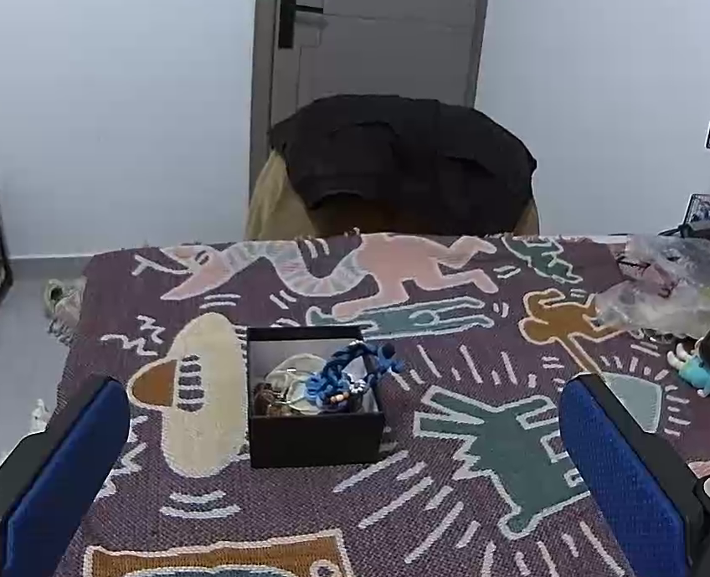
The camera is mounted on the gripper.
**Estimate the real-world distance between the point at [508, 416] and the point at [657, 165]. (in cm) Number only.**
99

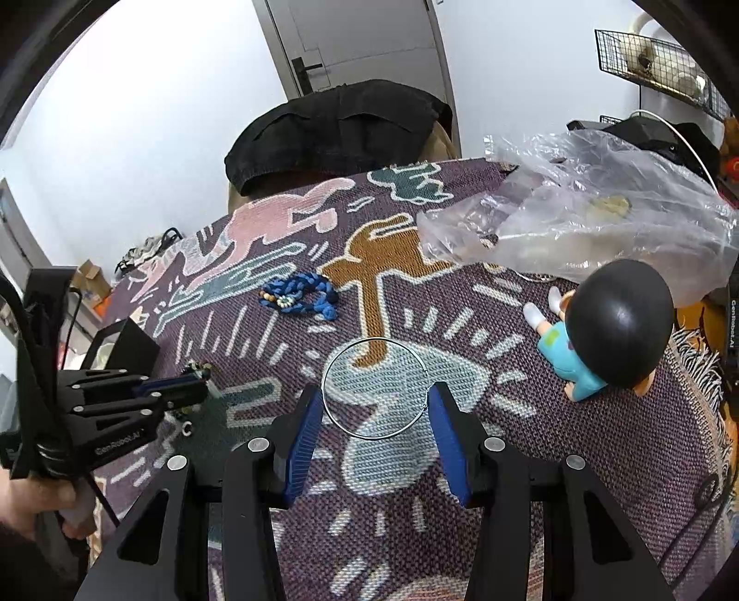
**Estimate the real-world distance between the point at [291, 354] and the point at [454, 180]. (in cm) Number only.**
30

